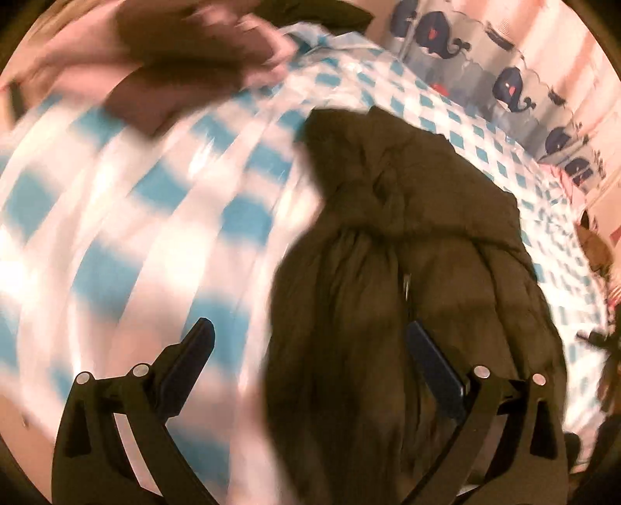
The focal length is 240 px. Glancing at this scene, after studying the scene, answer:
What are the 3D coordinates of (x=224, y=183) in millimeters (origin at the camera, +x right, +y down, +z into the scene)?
(-97, -86, 263)

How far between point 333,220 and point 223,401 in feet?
0.66

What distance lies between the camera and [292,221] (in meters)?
0.27

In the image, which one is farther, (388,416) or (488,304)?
(488,304)

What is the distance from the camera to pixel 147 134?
0.540ft

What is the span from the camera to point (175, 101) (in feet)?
0.57

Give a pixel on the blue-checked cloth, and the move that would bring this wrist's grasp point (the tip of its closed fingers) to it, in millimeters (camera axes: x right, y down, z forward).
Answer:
(155, 194), offset (-150, -97, 69)

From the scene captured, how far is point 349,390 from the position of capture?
17.4 centimetres

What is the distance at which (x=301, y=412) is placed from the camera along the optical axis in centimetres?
16.9

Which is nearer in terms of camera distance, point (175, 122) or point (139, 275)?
point (139, 275)

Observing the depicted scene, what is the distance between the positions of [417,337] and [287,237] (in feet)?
0.60

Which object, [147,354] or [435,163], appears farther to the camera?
[435,163]

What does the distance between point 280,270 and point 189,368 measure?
6.11 inches

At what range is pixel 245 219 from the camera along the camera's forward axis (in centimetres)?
24.0

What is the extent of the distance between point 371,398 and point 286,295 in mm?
118

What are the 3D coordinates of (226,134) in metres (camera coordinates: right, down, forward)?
(-0.109, -0.166, 0.284)

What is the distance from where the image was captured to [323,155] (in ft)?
0.98

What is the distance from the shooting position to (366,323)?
0.665 ft
